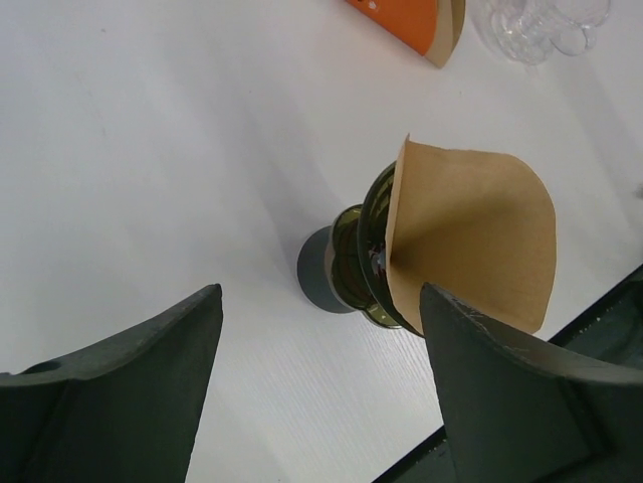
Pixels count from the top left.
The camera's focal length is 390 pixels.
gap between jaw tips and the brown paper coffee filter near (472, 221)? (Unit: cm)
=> 12 cm.
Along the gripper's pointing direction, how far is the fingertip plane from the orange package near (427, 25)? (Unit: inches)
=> 15 in.
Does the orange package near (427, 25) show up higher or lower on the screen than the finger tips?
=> Higher.
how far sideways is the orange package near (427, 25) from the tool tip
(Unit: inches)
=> 5 in to the right.
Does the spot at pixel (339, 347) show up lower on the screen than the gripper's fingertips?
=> Yes.
